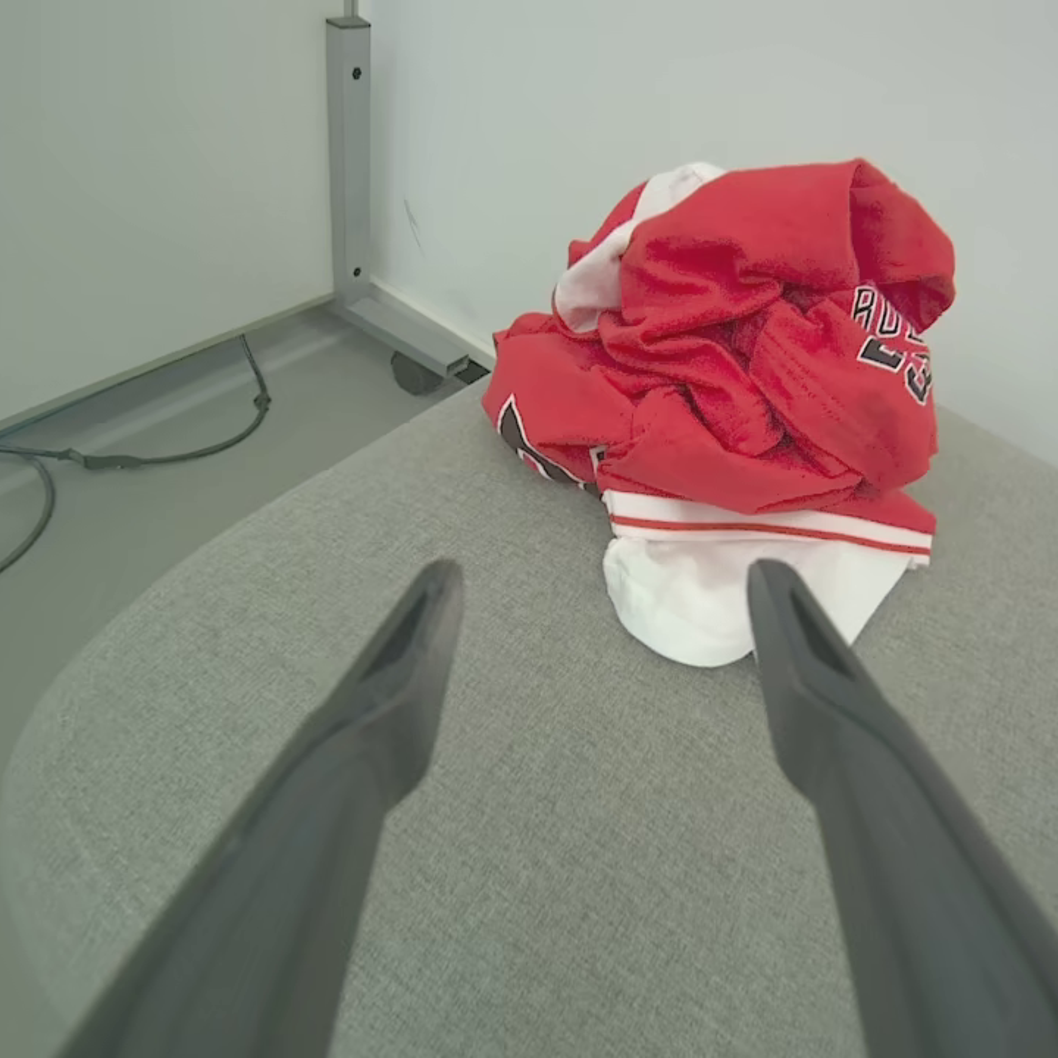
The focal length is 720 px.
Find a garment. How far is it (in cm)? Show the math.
Pixel: (711, 387)
Endpoints: (718, 169), (718, 663)
Size in pixels = 663 − 169 = 494 px
True size ≈ 18.8 cm
Distance = focal length × true size / size in pixels = 720 × 18.8 / 494 = 27.4 cm
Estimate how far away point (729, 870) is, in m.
0.223
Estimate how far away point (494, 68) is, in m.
0.682
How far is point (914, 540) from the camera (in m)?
0.308
